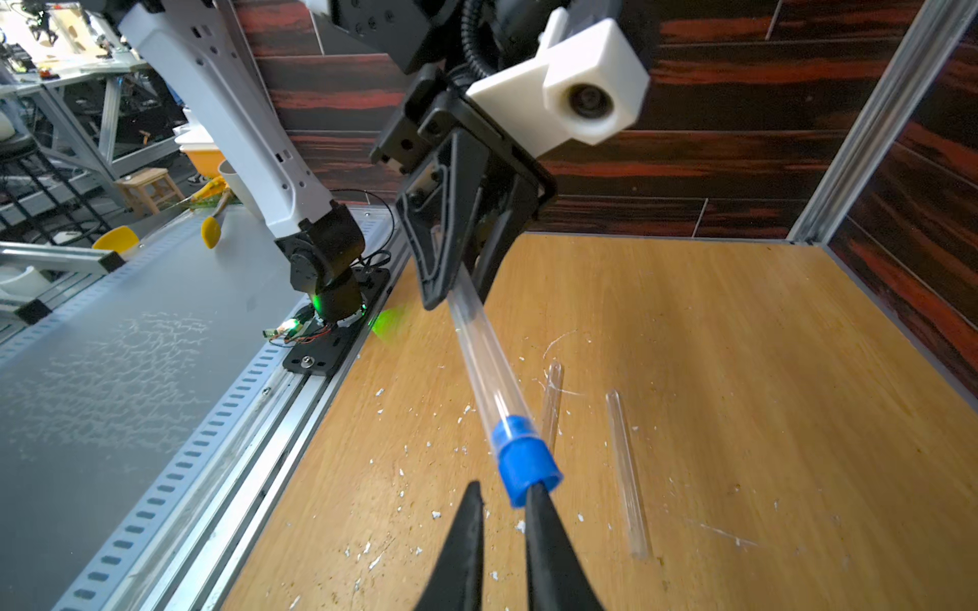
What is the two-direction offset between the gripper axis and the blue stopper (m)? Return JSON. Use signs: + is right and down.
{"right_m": 0.008, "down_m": -0.007}
